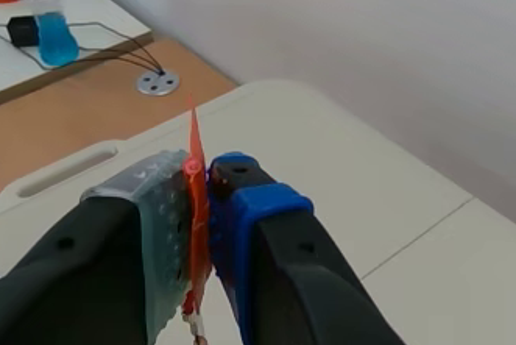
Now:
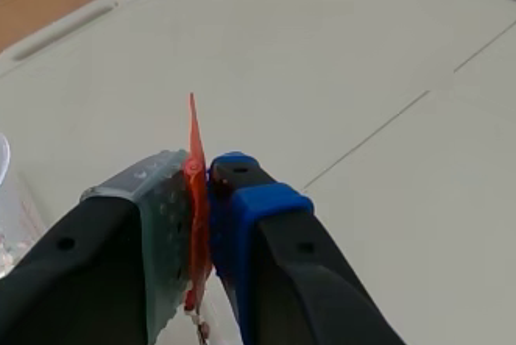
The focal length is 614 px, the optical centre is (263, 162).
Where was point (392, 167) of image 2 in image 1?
hidden
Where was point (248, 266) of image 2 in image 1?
on the gripper
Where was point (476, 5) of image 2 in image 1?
[428, 186]
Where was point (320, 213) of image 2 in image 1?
out of view
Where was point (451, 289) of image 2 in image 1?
out of view
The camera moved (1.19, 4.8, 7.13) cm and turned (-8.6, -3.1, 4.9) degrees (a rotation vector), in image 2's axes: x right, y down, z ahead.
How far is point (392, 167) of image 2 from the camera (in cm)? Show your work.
Same point in image 1: hidden, so can't triangulate
Depth ~ 39.2 cm
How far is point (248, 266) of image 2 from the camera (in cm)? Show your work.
Same point in image 1: it moves with the camera, so can't triangulate
Depth ~ 10.5 cm
